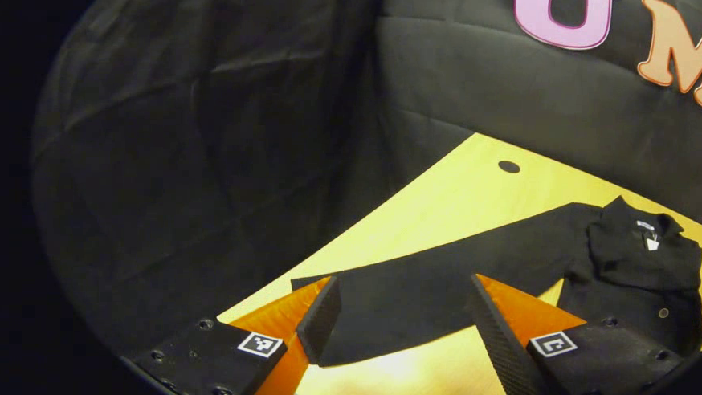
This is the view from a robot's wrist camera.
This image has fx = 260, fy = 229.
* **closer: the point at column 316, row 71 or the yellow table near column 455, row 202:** The yellow table near column 455, row 202.
